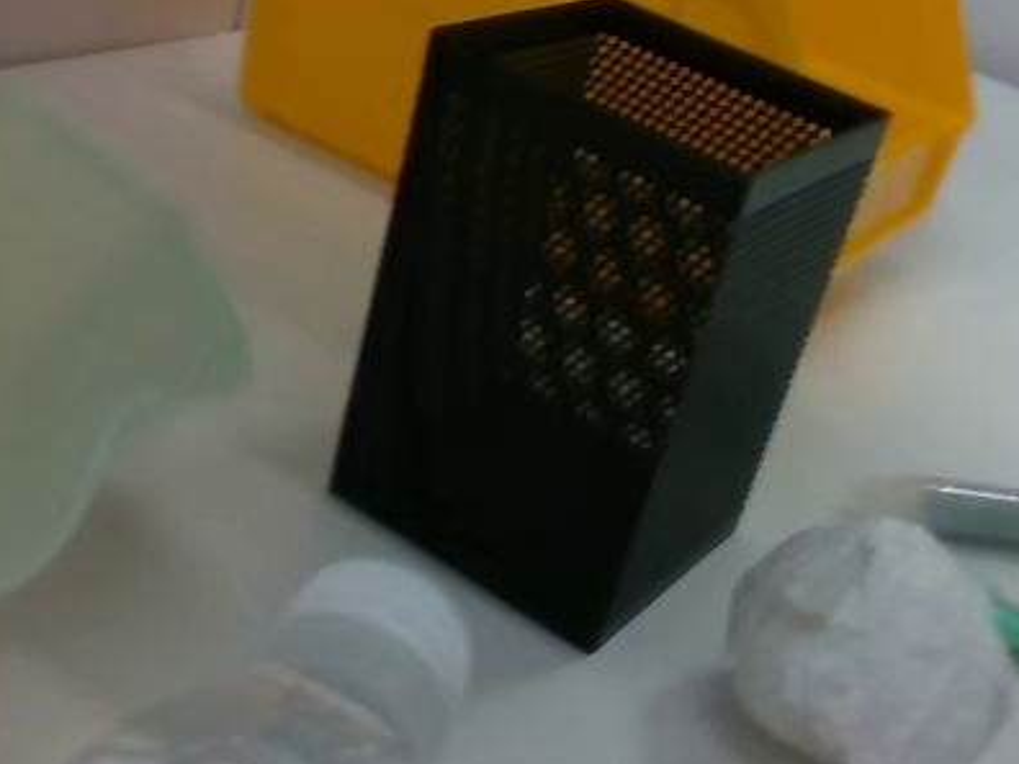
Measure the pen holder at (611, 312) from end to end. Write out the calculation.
True span ≈ 13.0 cm
Edge pixels: (469, 580), (679, 27)
Span in the image = √((679 - 469)² + (580 - 27)²) = 592 px
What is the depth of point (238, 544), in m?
0.32
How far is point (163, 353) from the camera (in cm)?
29.8
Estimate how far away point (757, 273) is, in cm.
30.0
